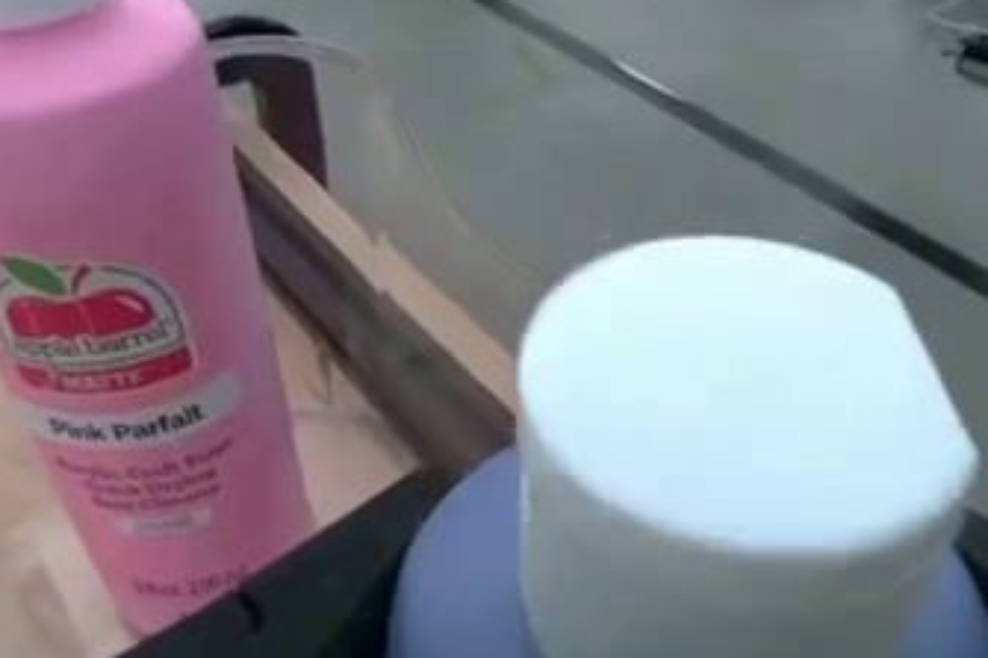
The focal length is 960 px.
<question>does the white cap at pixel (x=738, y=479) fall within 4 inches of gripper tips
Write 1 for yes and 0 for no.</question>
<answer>1</answer>
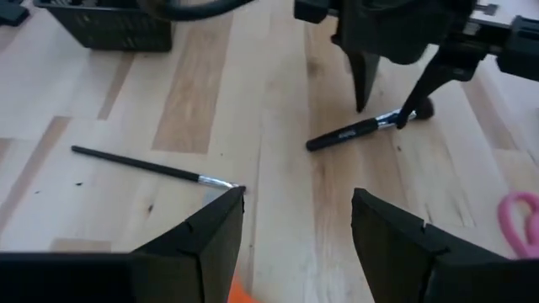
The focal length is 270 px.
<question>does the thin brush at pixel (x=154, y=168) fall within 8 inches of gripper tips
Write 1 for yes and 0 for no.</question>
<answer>1</answer>
